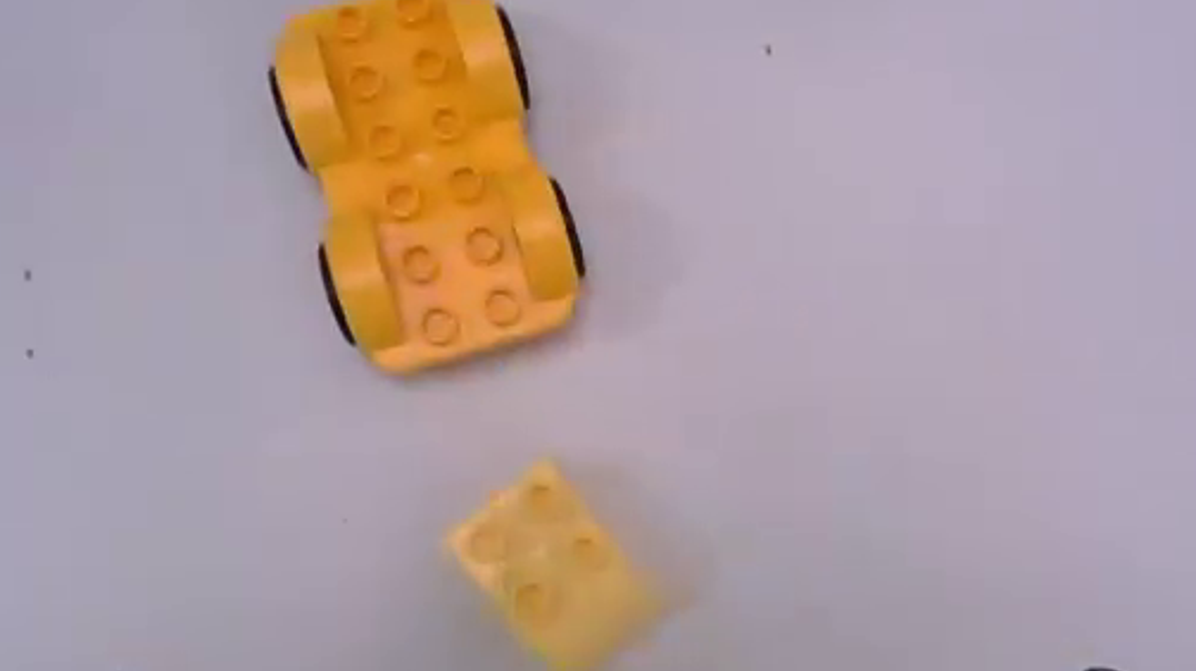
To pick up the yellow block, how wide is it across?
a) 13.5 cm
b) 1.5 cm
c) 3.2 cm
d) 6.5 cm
c)
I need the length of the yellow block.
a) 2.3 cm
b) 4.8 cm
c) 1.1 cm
b)
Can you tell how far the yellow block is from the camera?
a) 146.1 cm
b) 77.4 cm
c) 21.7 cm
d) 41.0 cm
c)
